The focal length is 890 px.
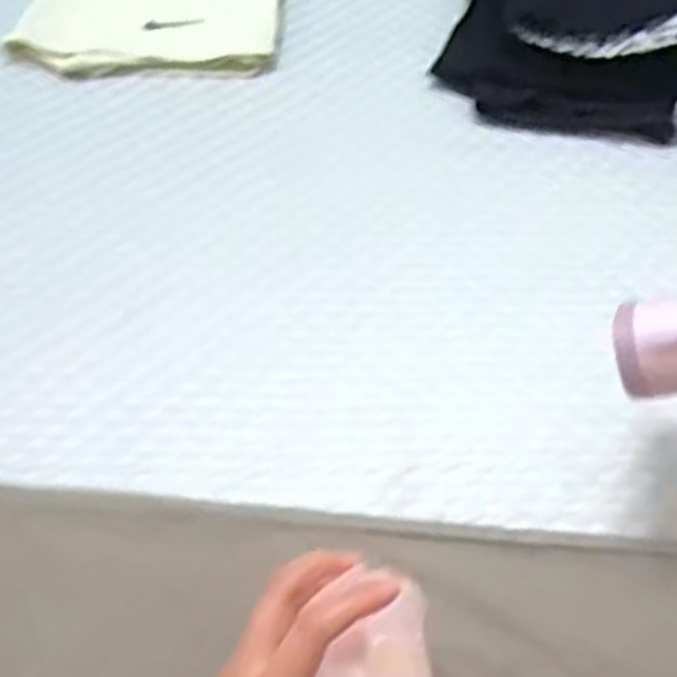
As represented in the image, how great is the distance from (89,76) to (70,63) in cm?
2.4

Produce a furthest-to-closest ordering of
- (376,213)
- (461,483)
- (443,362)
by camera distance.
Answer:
1. (376,213)
2. (443,362)
3. (461,483)

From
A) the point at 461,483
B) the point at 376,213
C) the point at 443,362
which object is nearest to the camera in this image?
the point at 461,483

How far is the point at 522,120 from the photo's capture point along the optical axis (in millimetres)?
761

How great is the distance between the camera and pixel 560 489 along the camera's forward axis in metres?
0.550

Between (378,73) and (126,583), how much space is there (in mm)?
509

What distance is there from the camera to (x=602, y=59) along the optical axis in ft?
2.433

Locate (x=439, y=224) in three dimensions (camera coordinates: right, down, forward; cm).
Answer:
(8.0, -9.0, 70.0)

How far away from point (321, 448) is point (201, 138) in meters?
0.331

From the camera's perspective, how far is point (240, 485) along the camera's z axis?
1.859 feet

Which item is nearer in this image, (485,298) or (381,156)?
(485,298)

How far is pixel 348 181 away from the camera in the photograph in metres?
0.728

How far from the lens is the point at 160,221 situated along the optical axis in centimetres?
72.2

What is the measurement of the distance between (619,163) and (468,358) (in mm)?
235

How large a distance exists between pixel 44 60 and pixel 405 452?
0.531 meters

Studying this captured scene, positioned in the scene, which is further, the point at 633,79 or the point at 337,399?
the point at 633,79

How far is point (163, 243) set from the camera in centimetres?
70.3

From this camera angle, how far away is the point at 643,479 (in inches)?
22.05

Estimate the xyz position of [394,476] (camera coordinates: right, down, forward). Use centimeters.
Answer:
(3.5, 8.8, 56.7)

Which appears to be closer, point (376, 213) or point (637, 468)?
point (637, 468)

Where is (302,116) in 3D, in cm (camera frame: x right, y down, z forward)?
(-3.1, -19.5, 78.5)

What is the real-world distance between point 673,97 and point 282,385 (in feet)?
1.351

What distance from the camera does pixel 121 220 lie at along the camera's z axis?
2.368 feet
